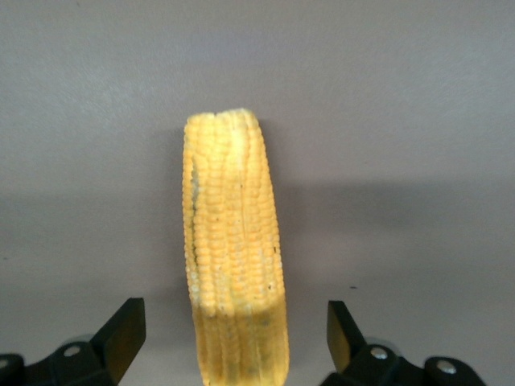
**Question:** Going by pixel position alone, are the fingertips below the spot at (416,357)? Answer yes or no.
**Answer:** no

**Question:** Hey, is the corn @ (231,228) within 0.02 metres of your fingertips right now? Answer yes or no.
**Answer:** no

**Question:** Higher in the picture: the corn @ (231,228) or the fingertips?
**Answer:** the corn @ (231,228)

